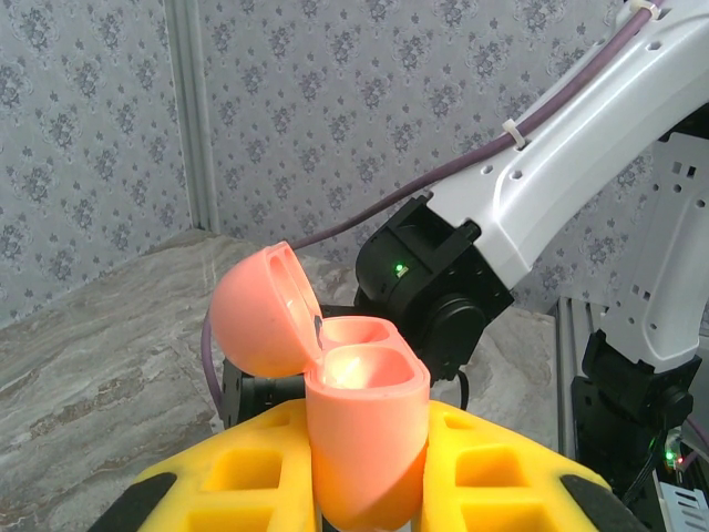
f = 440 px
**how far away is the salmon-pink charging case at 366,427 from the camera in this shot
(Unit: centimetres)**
6.5 centimetres

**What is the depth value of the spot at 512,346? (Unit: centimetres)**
61.9 centimetres

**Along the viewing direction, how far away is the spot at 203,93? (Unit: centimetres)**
83.0 centimetres

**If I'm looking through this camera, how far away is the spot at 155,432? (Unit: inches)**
17.8 inches

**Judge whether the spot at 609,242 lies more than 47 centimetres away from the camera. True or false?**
True

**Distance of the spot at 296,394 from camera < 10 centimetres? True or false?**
False

